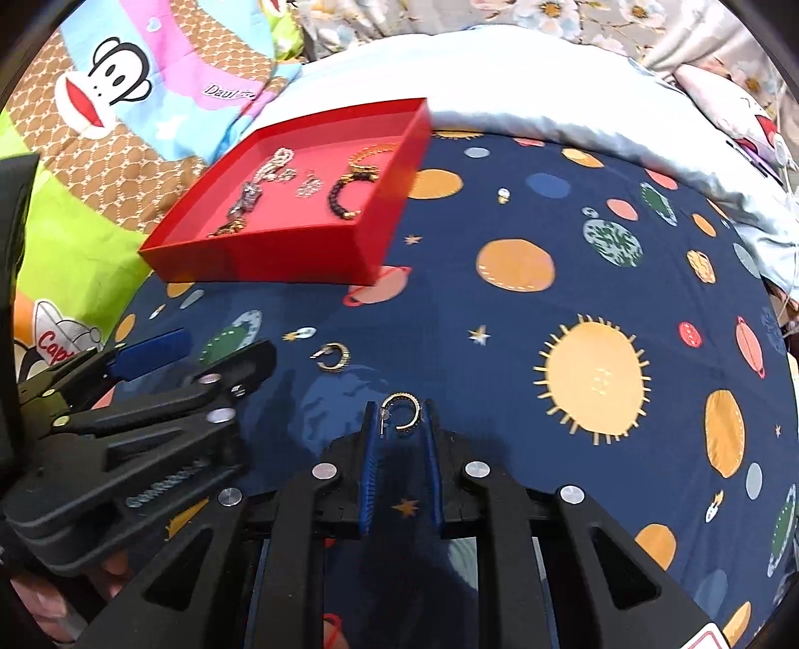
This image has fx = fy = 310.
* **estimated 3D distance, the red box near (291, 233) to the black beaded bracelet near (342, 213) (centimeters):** 8.3
